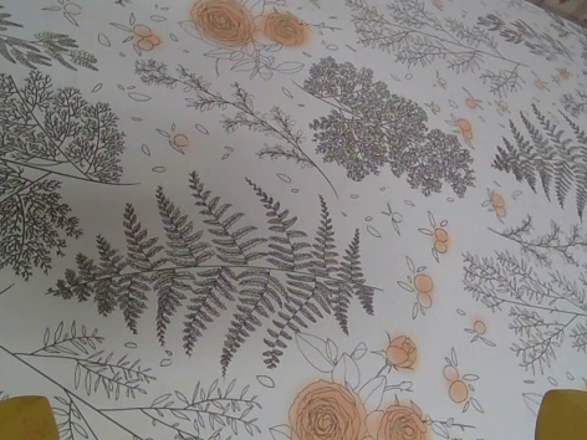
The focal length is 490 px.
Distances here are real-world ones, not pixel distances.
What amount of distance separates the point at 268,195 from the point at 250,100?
0.203 ft

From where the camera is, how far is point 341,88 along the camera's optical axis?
31.6 centimetres

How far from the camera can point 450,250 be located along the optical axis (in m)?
0.30

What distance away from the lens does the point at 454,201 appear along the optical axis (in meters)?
0.32

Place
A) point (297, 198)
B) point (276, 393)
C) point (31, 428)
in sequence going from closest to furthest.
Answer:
point (31, 428) → point (276, 393) → point (297, 198)

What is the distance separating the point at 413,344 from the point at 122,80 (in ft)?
0.69

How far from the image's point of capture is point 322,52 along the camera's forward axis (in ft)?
1.06

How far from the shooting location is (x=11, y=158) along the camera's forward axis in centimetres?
21.9

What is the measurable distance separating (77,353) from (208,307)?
0.06 meters

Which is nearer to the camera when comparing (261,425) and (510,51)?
(261,425)

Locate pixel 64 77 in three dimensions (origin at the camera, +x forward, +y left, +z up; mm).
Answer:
(245, 116, 72)

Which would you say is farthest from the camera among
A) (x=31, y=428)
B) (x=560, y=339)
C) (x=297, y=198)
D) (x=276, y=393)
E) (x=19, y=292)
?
(x=560, y=339)

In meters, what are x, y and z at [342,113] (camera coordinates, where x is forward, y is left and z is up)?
(0.308, -0.031, 0.067)

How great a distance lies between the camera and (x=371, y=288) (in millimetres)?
264

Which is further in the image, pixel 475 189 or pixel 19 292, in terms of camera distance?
pixel 475 189

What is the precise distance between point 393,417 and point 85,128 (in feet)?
0.69

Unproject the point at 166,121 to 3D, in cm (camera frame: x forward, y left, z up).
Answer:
(25.7, 6.8, 5.2)

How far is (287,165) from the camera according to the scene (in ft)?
0.90

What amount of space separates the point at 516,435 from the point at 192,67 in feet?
0.90

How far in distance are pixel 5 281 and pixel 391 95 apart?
0.835ft

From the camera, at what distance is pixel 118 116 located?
9.76 inches

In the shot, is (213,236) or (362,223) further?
(362,223)

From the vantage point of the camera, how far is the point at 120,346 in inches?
8.04
